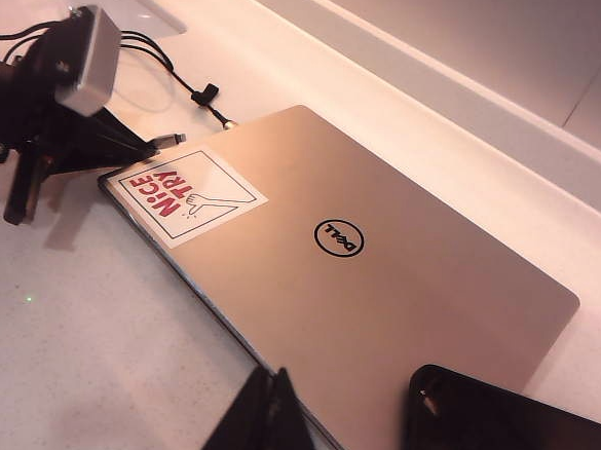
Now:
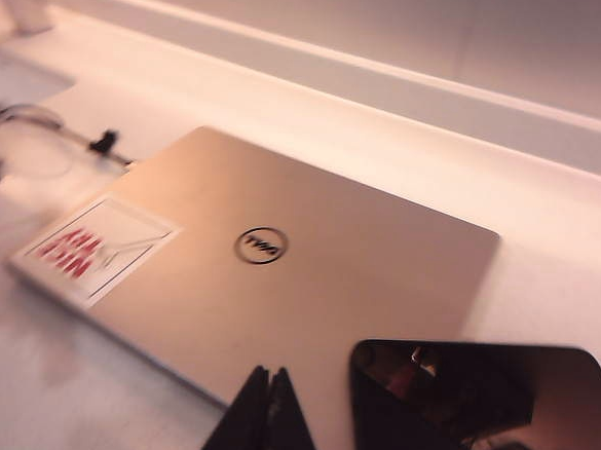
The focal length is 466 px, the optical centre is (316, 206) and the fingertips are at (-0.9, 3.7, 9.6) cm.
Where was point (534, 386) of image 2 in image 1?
out of view
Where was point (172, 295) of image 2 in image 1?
[247, 260]
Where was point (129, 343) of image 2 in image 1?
[200, 293]
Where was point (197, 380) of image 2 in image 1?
[256, 349]
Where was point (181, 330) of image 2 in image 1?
[250, 296]
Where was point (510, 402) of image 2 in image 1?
out of view
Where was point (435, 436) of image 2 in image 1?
out of view
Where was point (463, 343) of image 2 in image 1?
[522, 397]
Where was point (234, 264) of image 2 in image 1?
[310, 248]
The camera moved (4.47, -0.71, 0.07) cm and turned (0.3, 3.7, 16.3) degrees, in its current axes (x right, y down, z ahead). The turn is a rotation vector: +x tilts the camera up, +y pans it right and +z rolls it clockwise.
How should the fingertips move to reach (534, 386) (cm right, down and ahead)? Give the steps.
In image 1: out of view, so can't triangulate
Depth by eye ≈ 28.4 cm
Right of the camera = (x - centre x) × depth / focal length = (534 - 316) × 28.4 / 466 = 13.3 cm
Down from the camera = (y - centre y) × depth / focal length = (386 - 206) × 28.4 / 466 = 11.0 cm
From the fingertips = (right, down, depth) - fingertips = (13.3, 11.0, 28.4) - (-0.9, 3.7, 9.6) = (14.2, 7.3, 18.8) cm
Between the fingers? no
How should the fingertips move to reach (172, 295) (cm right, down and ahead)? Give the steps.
In image 1: (247, 260)
Lens distortion: small
With the camera's turn undone = (247, 260) rotated by (-0.3, -3.7, -16.3) degrees = (235, 285)
Disparity in x = 235 - 172 = 63 px
Pixels from centre = 235 - 316 = -81 px
Depth = (focal length × move right - pixels from centre × move ahead) / disparity = (466 × 4.47 - (-81) × 0.07) / 63 = (2083.02 - (-5.67)) / 63 = 2088.69 / 63 = 33.2 cm
Right of the camera = (x - centre x) × depth / focal length = (172 - 316) × 33.2 / 466 = -10.3 cm
Down from the camera = (y - centre y) × depth / focal length = (295 - 206) × 33.2 / 466 = 6.3 cm
From the fingertips = (right, down, depth) - fingertips = (-10.3, 6.3, 33.2) - (-0.9, 3.7, 9.6) = (-9.4, 2.6, 23.6) cm
Between the fingers? no
